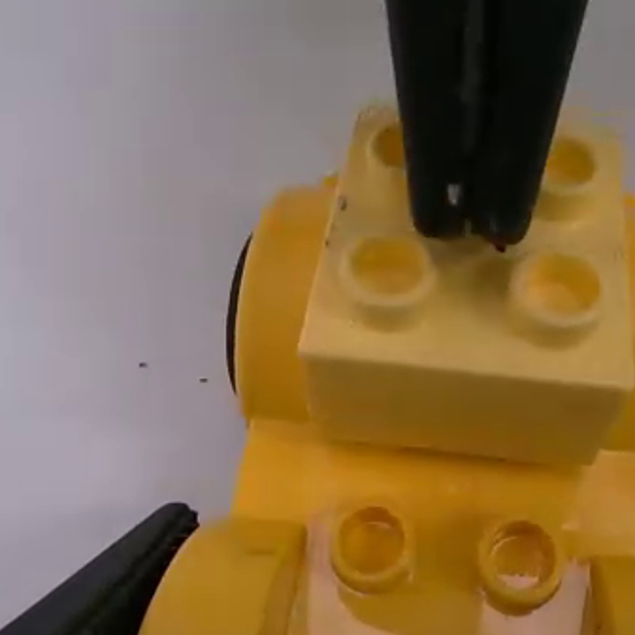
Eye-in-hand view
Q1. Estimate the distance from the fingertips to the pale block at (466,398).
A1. 0.031 metres.

